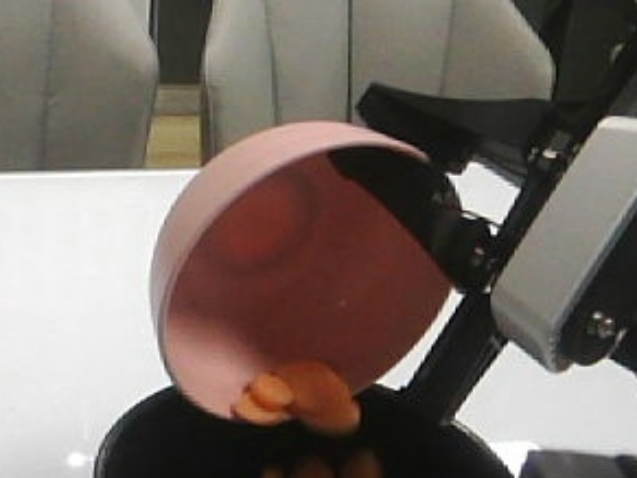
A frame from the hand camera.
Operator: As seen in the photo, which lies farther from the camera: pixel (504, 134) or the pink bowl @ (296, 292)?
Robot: Farther: the pink bowl @ (296, 292)
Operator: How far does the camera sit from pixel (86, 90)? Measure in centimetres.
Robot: Maybe 133.8 cm.
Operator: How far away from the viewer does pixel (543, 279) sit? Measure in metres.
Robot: Estimated at 0.312 m.
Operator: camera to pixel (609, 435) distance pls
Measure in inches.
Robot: 25.7 in from the camera.
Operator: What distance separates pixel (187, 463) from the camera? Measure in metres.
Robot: I'd say 0.497 m.
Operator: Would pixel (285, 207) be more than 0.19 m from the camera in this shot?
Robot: Yes.
